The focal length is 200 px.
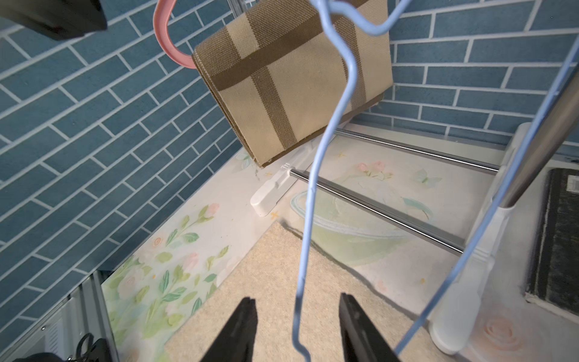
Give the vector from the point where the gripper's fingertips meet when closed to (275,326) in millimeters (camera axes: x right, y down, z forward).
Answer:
(-27, 149, 217)

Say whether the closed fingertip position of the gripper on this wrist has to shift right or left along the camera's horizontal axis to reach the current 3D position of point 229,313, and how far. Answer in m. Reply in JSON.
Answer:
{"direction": "left", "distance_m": 0.108}

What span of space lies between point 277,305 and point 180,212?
0.410 m

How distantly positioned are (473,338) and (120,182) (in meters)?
0.743

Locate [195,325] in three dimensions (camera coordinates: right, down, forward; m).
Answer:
(-0.168, 0.223, 0.351)

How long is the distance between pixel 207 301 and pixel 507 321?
1.434 ft

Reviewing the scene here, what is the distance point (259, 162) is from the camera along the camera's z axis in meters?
0.413

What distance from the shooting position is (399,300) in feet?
0.981

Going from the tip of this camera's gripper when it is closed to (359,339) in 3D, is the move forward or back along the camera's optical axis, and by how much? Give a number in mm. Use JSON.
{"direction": "back", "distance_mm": 29}

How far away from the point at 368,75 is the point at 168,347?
1.801ft

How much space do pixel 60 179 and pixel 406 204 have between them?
2.388 feet

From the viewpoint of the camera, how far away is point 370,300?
0.296 metres

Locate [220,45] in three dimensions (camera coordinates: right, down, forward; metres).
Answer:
(-0.101, -0.188, 0.287)

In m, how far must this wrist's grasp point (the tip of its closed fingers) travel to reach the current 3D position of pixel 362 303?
0.247

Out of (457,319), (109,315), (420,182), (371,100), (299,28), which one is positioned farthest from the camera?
(109,315)

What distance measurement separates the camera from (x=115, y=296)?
1.561 feet

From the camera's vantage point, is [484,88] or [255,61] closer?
[255,61]

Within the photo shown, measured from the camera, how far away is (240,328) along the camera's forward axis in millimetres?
71

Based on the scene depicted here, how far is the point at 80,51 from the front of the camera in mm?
408

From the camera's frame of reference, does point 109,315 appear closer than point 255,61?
No

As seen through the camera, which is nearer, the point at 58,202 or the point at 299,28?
the point at 299,28

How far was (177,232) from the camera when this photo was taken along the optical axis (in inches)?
21.33

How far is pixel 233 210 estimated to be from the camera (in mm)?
524

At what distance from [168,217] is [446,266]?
709mm

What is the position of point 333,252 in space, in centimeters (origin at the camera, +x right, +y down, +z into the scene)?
(7.5, 11.1, 37.3)

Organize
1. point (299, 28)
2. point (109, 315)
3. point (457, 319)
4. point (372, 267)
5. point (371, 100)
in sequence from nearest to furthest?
point (457, 319) → point (299, 28) → point (372, 267) → point (371, 100) → point (109, 315)

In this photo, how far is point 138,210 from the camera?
0.574 meters
